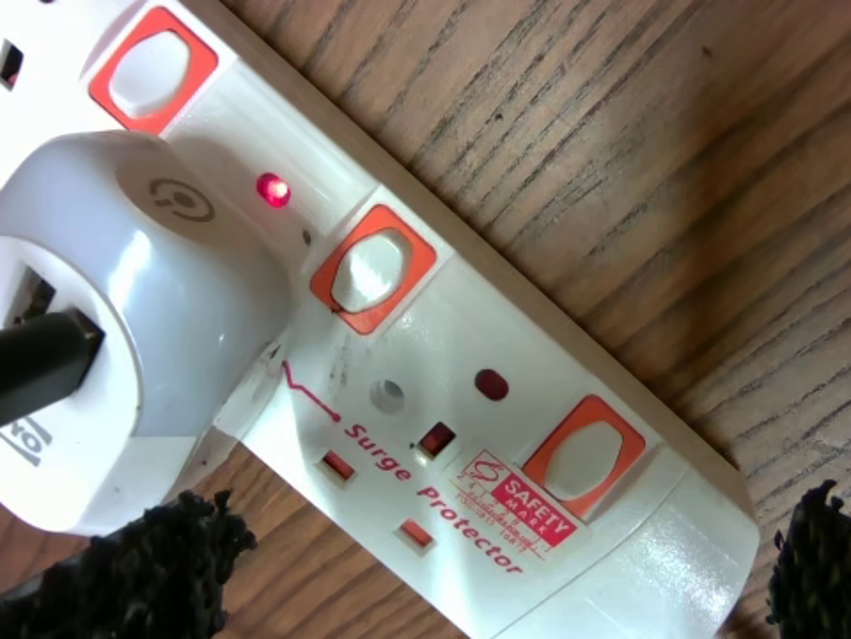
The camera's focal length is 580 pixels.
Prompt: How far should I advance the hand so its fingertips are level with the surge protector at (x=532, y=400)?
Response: Approx. 2.3 cm.

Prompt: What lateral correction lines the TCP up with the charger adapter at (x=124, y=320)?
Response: 5.3 cm left, roughly.

